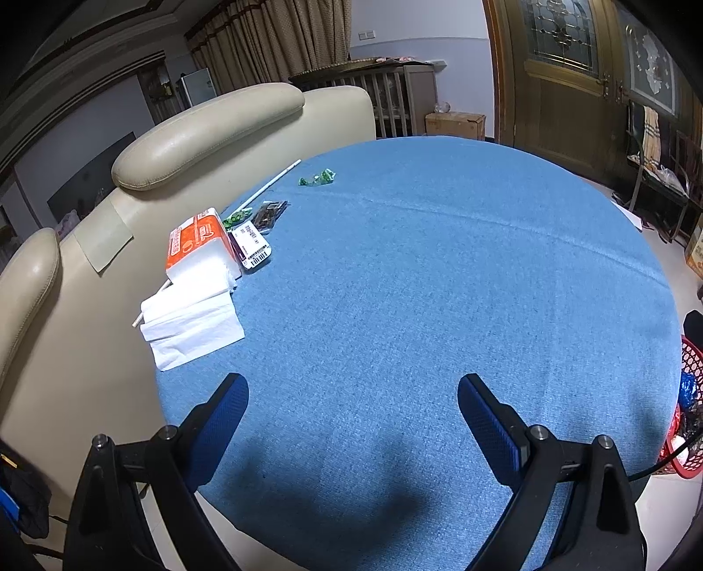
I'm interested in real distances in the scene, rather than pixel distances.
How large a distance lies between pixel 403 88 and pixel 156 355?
2.08 m

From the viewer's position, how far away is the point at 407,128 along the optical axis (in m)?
1.71

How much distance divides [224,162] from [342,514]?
623 millimetres

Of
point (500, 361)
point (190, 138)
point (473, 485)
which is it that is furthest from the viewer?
point (190, 138)

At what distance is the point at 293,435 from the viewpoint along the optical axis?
0.19 metres

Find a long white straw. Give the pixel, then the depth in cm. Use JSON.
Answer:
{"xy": [272, 182], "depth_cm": 54.9}

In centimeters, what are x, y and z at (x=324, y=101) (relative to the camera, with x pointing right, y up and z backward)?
(-7.9, 59.4, -63.8)

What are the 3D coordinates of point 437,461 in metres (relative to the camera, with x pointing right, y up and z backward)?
(0.061, -0.113, -0.160)

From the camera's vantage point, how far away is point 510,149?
512mm

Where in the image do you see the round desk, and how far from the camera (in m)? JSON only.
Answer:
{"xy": [395, 272], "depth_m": 0.290}

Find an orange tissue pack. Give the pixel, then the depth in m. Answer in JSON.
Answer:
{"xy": [195, 239], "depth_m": 0.292}

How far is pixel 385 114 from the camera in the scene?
66.60 inches

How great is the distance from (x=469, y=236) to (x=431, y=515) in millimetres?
301

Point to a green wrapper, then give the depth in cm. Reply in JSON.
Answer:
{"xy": [317, 177], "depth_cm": 49.0}

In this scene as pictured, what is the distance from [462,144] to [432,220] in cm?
39.2

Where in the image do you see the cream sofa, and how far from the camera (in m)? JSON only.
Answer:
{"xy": [211, 131], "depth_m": 0.411}

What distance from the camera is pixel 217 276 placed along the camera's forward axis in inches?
11.45

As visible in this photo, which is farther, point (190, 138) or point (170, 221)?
point (170, 221)

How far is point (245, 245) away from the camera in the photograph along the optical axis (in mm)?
357

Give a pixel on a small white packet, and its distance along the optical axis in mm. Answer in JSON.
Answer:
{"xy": [252, 244], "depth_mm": 351}

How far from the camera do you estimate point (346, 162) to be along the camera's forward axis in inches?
21.56

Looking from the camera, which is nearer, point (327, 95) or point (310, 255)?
point (310, 255)

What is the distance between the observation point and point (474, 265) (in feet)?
0.90
